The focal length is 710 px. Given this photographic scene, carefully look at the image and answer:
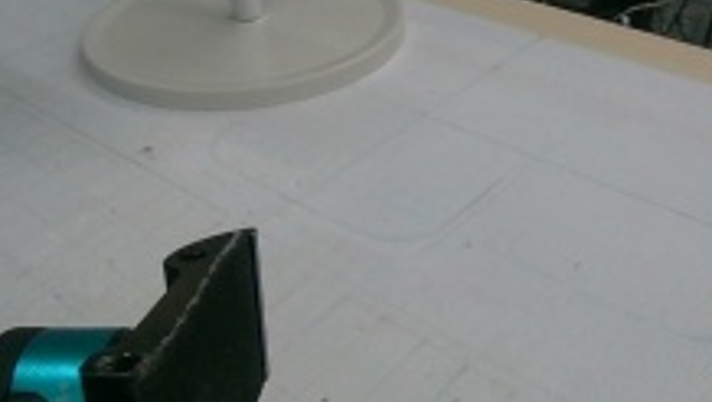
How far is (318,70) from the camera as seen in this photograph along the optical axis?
1.390 feet

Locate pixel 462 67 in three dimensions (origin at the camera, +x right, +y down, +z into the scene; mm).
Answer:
(67, -82, 441)

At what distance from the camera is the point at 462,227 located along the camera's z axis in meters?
0.316

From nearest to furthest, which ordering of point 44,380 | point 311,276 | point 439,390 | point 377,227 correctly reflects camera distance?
point 44,380 < point 439,390 < point 311,276 < point 377,227

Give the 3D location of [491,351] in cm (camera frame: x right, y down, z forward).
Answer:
(5.0, 5.6, 25.6)

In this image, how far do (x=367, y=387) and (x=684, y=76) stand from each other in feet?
0.963

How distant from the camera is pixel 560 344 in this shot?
256mm

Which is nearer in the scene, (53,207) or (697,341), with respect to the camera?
(697,341)

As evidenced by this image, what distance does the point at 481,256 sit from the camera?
11.76 inches

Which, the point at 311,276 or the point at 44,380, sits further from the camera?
the point at 311,276

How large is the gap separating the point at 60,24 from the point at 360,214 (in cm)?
31.6

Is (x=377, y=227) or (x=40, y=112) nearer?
(x=377, y=227)

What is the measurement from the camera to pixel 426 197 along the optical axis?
1.096 ft

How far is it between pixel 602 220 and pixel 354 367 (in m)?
0.136

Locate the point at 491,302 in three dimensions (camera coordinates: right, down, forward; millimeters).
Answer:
(54, 40, 276)

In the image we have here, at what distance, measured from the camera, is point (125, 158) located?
378mm

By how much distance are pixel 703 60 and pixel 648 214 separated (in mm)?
175

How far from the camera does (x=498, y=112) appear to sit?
0.395m

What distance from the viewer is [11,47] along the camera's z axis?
0.497 metres

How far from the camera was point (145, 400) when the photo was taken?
6.8 centimetres

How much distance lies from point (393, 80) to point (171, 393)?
0.373 meters

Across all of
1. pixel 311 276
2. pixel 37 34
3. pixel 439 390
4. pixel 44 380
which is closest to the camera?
pixel 44 380

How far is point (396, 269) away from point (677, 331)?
113 mm
